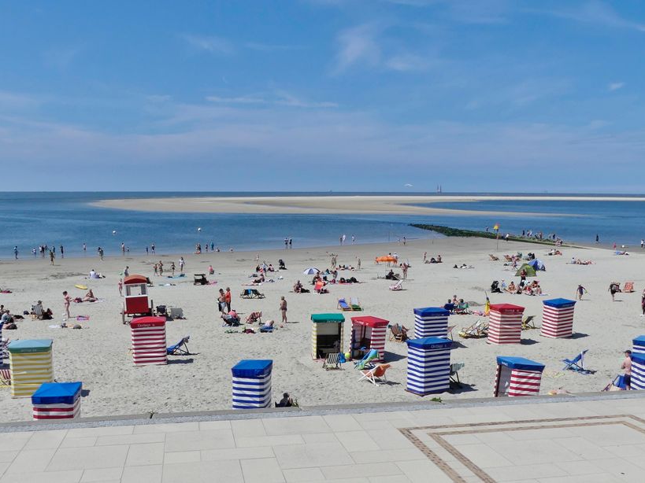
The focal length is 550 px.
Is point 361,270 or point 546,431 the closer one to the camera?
point 546,431

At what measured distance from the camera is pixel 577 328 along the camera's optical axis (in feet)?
67.0

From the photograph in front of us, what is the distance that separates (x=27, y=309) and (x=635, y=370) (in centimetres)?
2251

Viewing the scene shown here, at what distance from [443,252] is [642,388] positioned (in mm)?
37861

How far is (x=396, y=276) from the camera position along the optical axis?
3273cm

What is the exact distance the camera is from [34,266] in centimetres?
3971

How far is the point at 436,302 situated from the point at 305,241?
37.5 m

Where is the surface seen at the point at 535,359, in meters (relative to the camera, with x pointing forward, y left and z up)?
(16.30, -6.25, -3.48)

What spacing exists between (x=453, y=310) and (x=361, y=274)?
41.8ft

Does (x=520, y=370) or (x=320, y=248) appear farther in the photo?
(x=320, y=248)

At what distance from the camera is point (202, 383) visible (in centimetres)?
1390

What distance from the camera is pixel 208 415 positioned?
9.07 m

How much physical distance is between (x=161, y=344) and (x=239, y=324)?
5.21 m

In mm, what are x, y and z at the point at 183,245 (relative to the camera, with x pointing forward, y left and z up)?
(57131, 14566, -381)

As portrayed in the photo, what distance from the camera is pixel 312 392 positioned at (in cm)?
1327

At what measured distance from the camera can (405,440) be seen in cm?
842

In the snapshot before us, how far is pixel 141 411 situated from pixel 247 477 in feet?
18.8

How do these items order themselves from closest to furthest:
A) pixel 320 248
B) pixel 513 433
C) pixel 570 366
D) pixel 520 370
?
pixel 513 433 < pixel 520 370 < pixel 570 366 < pixel 320 248

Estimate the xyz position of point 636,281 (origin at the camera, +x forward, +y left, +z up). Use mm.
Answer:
(32021, -17962, -2281)

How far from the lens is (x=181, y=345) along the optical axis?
16.9 m

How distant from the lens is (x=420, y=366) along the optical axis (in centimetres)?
1299

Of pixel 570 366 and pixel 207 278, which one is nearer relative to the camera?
pixel 570 366

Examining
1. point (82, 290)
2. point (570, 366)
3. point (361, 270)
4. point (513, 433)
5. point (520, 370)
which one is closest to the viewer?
point (513, 433)
